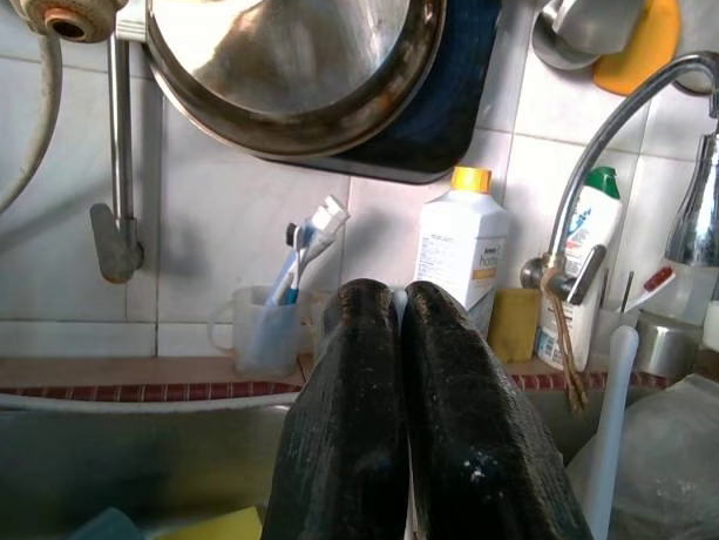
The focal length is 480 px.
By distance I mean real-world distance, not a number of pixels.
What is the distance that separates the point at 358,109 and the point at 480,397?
38.7 centimetres

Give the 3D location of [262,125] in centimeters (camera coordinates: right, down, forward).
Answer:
(-8.4, -12.5, 40.6)

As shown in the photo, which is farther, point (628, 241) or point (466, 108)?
point (628, 241)

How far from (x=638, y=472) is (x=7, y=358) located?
63.1cm

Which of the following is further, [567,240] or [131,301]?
[567,240]

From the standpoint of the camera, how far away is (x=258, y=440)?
1.428ft

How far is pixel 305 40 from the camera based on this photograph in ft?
1.26

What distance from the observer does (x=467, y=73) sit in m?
0.46

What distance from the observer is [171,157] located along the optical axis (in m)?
0.45

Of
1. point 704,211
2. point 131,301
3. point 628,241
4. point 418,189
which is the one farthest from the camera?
point 628,241

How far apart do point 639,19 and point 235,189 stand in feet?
1.60

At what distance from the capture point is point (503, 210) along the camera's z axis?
46.8 centimetres

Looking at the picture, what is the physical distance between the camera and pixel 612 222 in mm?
533

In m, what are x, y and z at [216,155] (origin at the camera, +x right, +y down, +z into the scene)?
(-0.140, -0.112, 0.459)

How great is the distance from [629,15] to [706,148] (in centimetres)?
17.1

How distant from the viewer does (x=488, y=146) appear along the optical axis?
540 millimetres

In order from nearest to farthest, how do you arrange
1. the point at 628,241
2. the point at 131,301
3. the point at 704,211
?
the point at 704,211
the point at 131,301
the point at 628,241

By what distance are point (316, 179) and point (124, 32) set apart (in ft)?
0.68

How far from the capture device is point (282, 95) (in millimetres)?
394

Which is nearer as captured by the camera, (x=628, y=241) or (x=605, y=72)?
(x=605, y=72)

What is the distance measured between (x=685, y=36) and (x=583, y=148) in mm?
172

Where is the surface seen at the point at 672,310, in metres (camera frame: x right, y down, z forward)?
(0.397, 0.051, 0.595)

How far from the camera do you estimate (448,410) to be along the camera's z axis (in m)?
0.06
